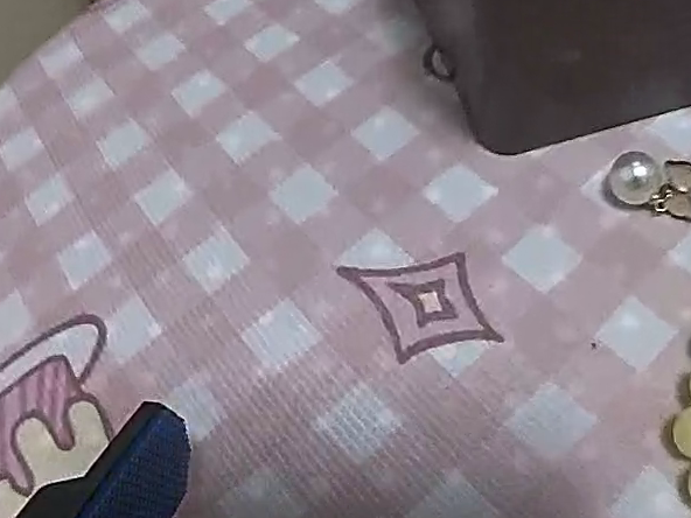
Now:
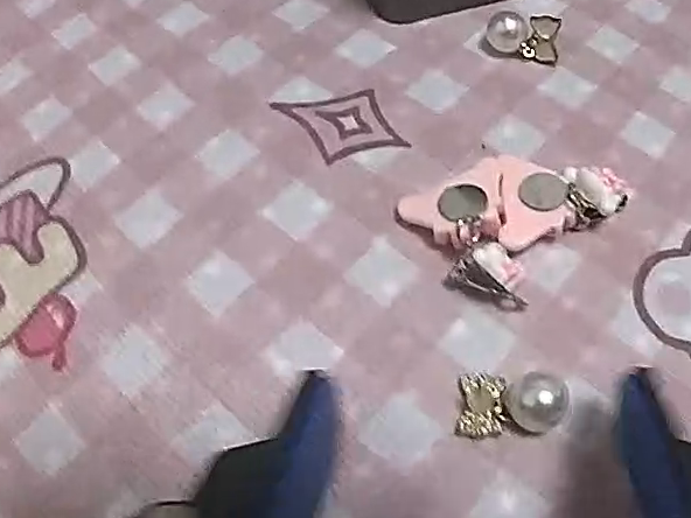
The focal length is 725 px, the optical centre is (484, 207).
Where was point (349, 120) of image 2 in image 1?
[431, 299]
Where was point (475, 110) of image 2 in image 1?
[589, 288]
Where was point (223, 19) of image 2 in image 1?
[292, 140]
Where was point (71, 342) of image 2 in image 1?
out of view
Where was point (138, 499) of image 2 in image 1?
out of view
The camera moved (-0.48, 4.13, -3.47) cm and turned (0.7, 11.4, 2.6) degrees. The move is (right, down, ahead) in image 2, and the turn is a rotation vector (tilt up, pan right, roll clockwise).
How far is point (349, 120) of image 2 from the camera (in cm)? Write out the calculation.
In image 1: (431, 299)
Lens distortion: small
Without the rotation = (431, 299) rotated by (-0.7, -11.4, -2.6) degrees = (286, 317)
Disparity in y = 317 - 120 = 197 px
Pixels from centre = 317 - 207 = 110 px
Depth = (focal length * move down - pixels from centre * move ahead) / disparity = (725 * 4.13 - 110 * (-3.47)) / 197 = (2994.25 - (-381.7)) / 197 = 3375.95 / 197 = 17.1 cm
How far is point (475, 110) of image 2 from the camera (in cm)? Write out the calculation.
In image 1: (589, 288)
Lens distortion: small
Without the rotation = (589, 288) rotated by (-0.7, -11.4, -2.6) degrees = (448, 295)
Disparity in y = 295 - 110 = 185 px
Pixels from centre = 295 - 207 = 88 px
Depth = (focal length * move down - pixels from centre * move ahead) / disparity = (725 * 4.13 - 88 * (-3.47)) / 185 = (2994.25 - (-305.36)) / 185 = 3299.61 / 185 = 17.8 cm
